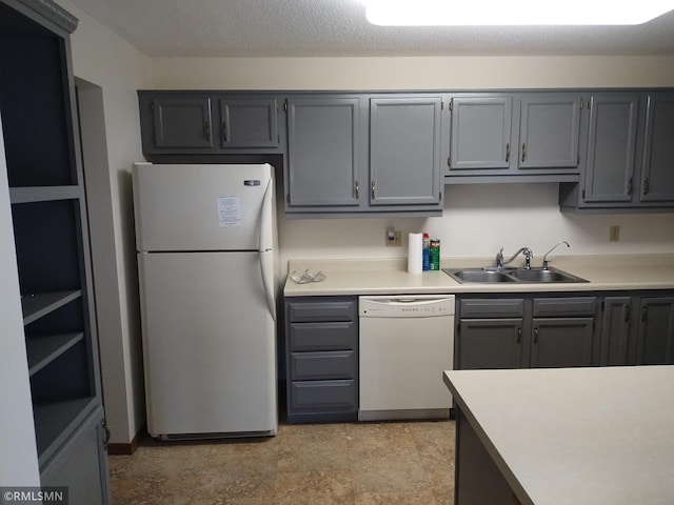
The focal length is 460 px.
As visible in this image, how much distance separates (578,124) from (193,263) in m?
2.58

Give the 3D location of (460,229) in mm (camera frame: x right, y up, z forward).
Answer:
(916, 168, 3383)

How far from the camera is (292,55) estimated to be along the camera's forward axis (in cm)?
309

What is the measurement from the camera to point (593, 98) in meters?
2.95

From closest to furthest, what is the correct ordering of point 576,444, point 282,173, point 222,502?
1. point 576,444
2. point 222,502
3. point 282,173

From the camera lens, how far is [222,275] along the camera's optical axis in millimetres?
2611

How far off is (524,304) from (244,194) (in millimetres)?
1852

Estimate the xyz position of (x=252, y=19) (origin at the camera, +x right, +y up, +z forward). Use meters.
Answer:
(-0.45, 1.23, 2.41)

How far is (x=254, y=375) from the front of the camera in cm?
271

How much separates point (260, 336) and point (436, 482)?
124cm

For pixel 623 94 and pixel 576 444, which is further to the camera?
pixel 623 94

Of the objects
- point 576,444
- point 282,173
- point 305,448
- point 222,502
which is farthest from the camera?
point 282,173

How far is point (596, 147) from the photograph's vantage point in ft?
9.84

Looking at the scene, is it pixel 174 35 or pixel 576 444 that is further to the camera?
pixel 174 35

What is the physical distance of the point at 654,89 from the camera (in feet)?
9.66

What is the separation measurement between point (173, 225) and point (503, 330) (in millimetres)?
2111

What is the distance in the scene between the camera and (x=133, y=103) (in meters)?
2.77

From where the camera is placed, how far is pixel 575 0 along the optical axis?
1768 mm

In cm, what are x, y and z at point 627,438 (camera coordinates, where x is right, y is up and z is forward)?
(72, -46, 114)

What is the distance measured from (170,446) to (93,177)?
1.64 meters

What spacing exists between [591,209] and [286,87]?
2233mm

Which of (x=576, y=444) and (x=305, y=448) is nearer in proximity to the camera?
(x=576, y=444)

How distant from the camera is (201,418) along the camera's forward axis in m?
2.74
